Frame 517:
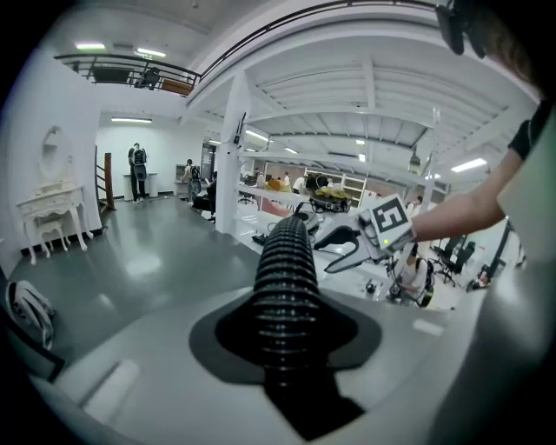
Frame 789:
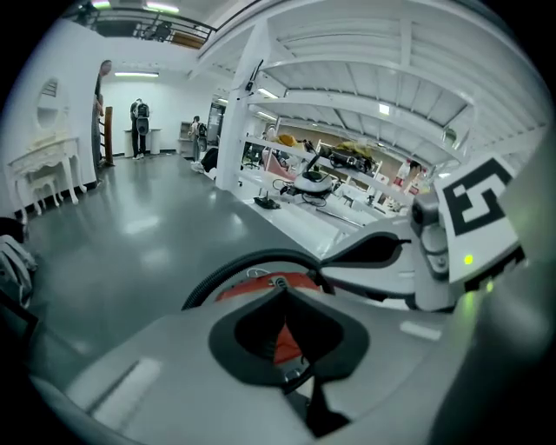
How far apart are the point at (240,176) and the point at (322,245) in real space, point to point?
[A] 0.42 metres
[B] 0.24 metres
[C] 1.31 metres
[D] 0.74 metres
[C] 1.31 metres
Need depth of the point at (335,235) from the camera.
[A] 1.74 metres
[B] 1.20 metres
[A] 1.74 metres
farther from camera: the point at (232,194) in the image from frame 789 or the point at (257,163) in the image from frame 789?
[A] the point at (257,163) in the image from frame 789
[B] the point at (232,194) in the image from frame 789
[A] the point at (257,163) in the image from frame 789
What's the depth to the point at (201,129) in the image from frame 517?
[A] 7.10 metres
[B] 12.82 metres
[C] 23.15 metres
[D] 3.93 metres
[D] 3.93 metres
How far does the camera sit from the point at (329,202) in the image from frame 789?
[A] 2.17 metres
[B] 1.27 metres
[B] 1.27 metres
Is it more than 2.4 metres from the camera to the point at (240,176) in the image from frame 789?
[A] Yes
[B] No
[B] No
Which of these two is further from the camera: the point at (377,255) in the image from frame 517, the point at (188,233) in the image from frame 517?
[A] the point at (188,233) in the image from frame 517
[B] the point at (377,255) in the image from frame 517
[A] the point at (188,233) in the image from frame 517
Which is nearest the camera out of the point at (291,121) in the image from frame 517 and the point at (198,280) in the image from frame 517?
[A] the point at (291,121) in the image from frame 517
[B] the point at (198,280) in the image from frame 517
[B] the point at (198,280) in the image from frame 517
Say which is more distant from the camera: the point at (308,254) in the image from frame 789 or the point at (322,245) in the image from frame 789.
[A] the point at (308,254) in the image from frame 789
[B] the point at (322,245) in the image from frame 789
[B] the point at (322,245) in the image from frame 789
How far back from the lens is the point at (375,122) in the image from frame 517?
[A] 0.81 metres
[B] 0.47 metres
[A] 0.81 metres
